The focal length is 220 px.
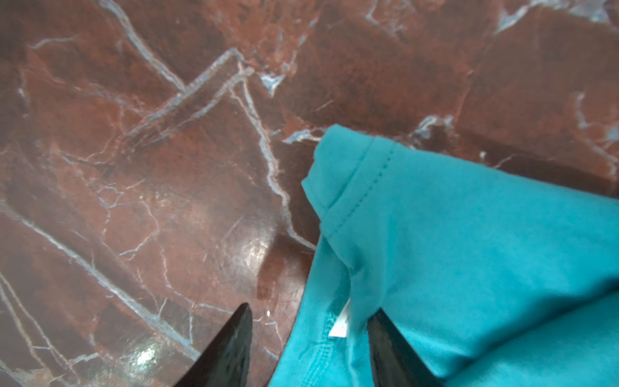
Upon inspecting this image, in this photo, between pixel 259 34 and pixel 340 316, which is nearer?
pixel 259 34

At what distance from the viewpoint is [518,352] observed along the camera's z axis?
0.269 ft

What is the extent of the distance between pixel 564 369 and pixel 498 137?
8.0cm

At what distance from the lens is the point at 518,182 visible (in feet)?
0.233

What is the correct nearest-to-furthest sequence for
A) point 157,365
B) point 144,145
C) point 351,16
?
point 351,16 < point 144,145 < point 157,365

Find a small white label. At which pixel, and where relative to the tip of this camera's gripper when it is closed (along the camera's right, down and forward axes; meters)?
[340, 323], offset (0.015, 0.003, 0.002)

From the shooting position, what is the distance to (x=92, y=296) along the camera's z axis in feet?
0.386

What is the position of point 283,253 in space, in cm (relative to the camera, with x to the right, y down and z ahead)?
(-1.1, 2.5, 9.5)

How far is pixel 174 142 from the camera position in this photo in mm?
89

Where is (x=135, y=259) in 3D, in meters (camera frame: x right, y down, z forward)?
(-0.085, 0.031, 0.107)

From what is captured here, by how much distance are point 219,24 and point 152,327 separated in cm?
14.1

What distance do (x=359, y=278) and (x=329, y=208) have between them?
0.030 metres

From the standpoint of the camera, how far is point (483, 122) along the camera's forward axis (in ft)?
0.238

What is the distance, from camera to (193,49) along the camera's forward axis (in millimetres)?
78

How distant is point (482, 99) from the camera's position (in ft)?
0.232

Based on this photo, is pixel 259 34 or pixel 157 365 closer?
pixel 259 34

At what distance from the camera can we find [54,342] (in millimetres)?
132

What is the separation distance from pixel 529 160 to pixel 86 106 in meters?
0.169
